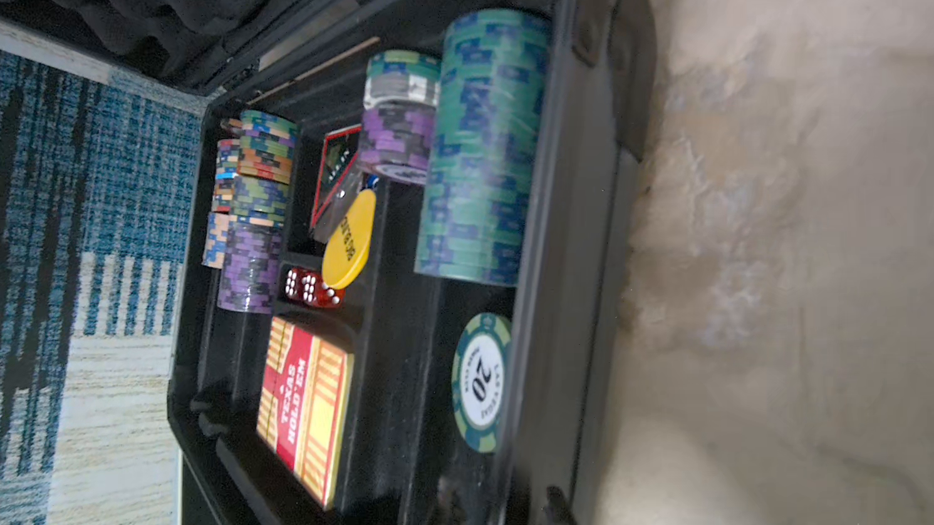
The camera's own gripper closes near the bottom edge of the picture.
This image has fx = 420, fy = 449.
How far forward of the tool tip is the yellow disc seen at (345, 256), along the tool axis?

Roughly 135 millimetres.

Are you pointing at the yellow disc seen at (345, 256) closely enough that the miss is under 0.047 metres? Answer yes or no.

no

